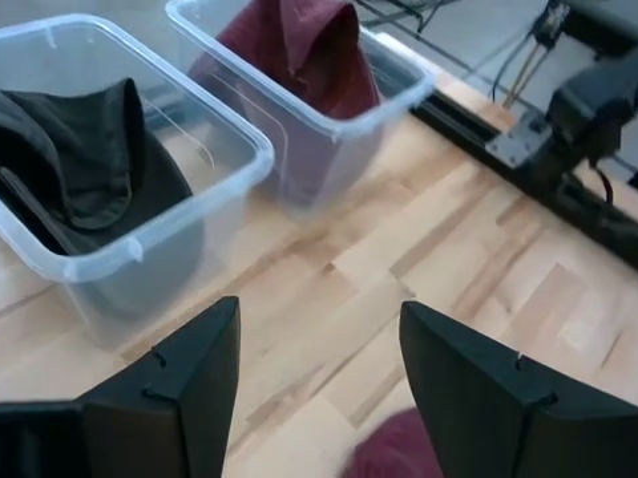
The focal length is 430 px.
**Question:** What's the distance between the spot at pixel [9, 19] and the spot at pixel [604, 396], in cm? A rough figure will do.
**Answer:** roughly 282 centimeters

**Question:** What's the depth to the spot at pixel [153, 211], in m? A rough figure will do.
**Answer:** roughly 0.38 meters

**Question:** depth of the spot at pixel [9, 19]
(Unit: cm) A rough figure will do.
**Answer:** roughly 207 centimeters

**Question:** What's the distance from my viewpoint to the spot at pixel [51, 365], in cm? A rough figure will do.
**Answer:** roughly 33 centimeters

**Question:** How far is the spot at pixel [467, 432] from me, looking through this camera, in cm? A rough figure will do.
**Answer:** roughly 8 centimeters

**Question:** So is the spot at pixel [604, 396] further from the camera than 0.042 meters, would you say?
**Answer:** yes

